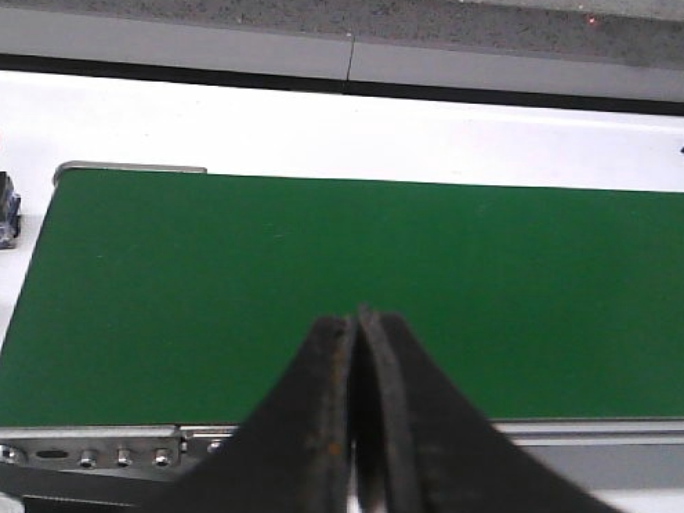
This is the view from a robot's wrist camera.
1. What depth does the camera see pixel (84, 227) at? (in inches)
13.4
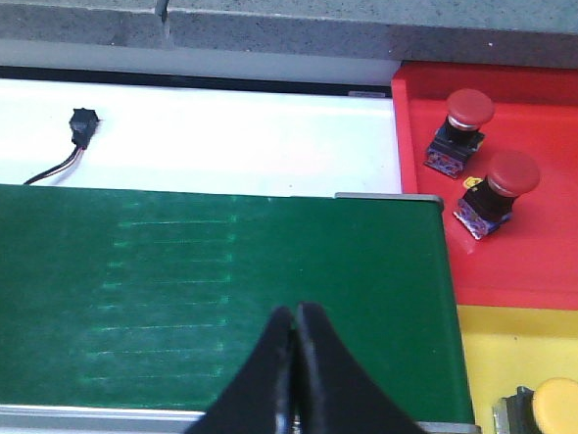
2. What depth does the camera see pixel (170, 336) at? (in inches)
11.5
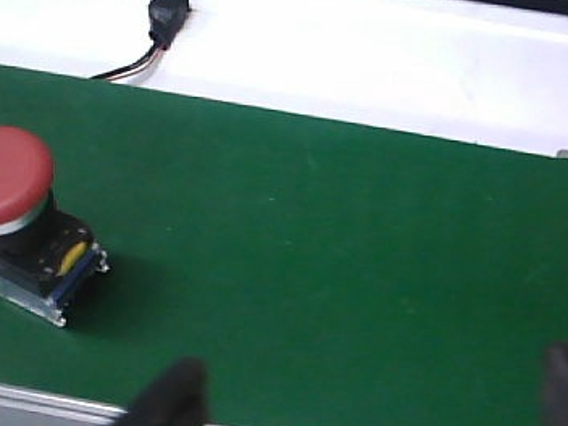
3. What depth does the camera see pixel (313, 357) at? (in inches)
11.9
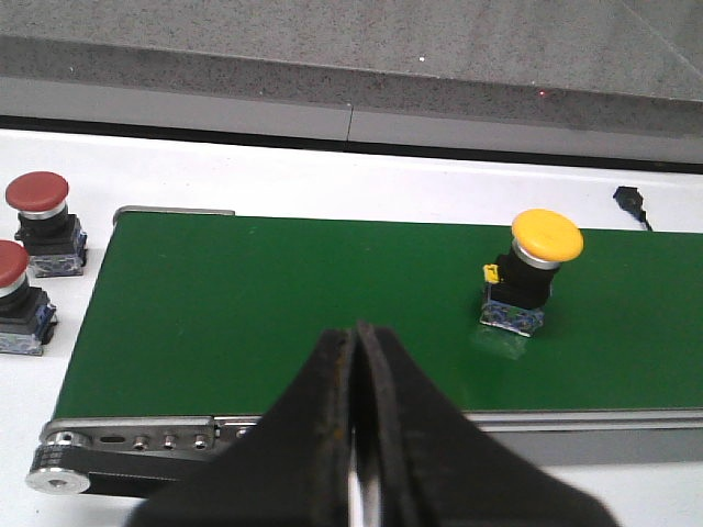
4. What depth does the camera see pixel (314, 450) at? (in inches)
2.7
